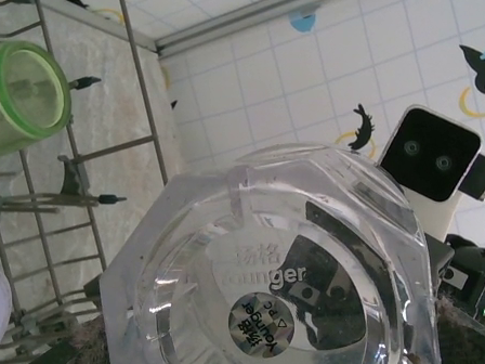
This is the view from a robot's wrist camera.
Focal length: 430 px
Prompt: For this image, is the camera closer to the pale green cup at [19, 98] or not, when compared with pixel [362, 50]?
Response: yes

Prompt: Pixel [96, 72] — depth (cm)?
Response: about 59.5 centimeters

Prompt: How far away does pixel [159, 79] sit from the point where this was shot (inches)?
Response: about 30.1 inches

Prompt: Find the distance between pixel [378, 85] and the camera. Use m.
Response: about 0.746 meters

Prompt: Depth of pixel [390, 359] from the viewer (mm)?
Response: about 84 millimeters

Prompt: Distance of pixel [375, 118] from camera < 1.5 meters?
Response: yes

